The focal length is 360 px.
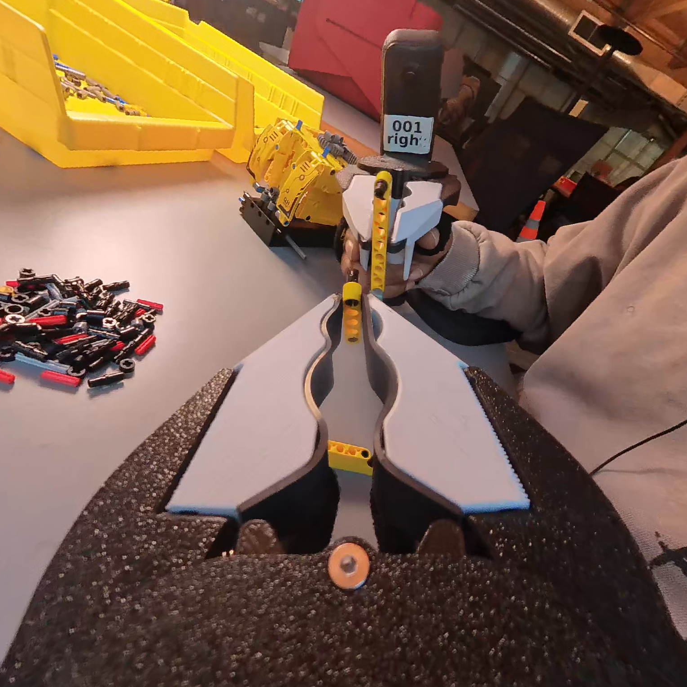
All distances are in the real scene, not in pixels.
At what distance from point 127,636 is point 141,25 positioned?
60.4 cm

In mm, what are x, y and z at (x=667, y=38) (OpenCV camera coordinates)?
(4354, -4077, 4550)

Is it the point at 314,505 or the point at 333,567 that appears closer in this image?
the point at 333,567

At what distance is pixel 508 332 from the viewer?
0.447 metres

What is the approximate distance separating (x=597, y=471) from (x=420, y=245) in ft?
0.652

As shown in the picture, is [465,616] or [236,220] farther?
[236,220]

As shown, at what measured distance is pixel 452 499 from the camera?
6.5 cm

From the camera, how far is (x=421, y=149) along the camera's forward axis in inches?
11.80

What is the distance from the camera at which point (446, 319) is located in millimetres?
399

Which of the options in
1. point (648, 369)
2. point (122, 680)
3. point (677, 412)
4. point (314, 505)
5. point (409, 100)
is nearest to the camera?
point (122, 680)

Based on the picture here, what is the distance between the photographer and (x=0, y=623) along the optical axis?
0.128 meters

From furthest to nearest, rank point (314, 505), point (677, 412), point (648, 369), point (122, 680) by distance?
point (648, 369)
point (677, 412)
point (314, 505)
point (122, 680)

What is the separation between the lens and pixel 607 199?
113.62 inches

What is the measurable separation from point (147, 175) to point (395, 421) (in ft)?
1.355

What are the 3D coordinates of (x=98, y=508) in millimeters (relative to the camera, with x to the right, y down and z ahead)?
(-44, 30, 68)

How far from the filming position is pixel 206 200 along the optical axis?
392 millimetres

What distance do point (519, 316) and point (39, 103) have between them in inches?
19.35

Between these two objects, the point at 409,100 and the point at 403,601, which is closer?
the point at 403,601

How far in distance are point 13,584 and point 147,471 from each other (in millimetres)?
118

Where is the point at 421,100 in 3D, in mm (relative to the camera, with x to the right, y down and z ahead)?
(60, -185, 269)

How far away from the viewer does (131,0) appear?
52.5cm

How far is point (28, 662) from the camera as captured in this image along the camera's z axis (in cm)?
4.9

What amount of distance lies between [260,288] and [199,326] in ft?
0.252
